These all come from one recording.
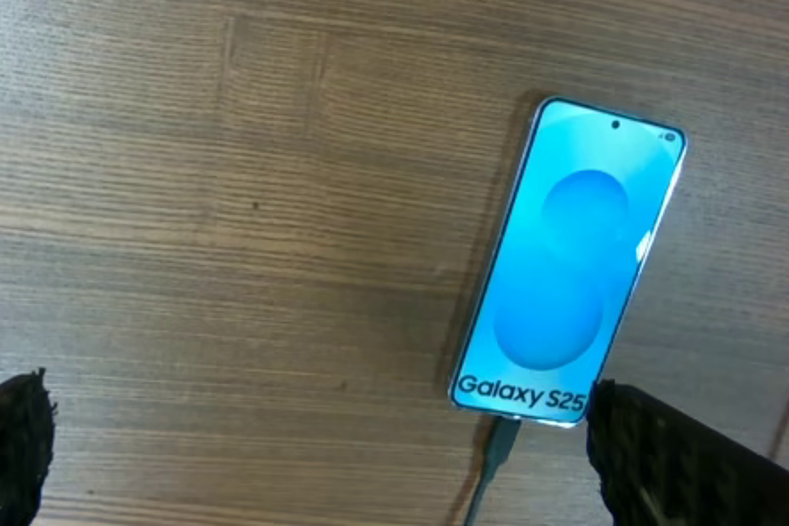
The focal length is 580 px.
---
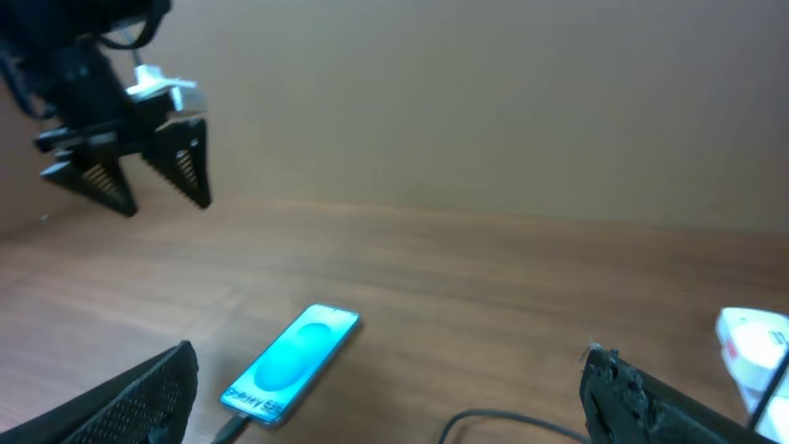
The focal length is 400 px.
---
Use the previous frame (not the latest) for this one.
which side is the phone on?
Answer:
right
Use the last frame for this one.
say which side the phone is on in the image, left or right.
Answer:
left
